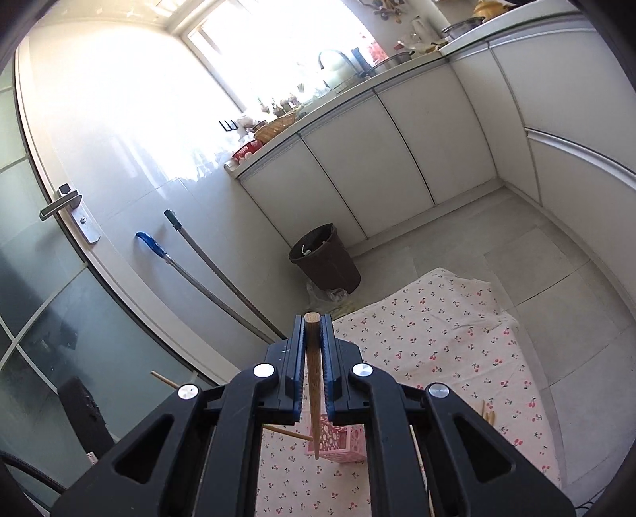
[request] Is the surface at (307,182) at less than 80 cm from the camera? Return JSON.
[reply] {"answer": false}
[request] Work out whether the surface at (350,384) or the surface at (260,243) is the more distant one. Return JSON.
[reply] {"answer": "surface at (260,243)"}
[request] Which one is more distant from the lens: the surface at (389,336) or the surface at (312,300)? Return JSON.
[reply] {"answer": "surface at (312,300)"}
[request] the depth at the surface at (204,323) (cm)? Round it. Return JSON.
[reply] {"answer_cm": 70}
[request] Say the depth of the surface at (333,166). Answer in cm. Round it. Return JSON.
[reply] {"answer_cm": 108}
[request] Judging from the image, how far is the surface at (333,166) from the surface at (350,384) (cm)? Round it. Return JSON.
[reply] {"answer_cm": 112}
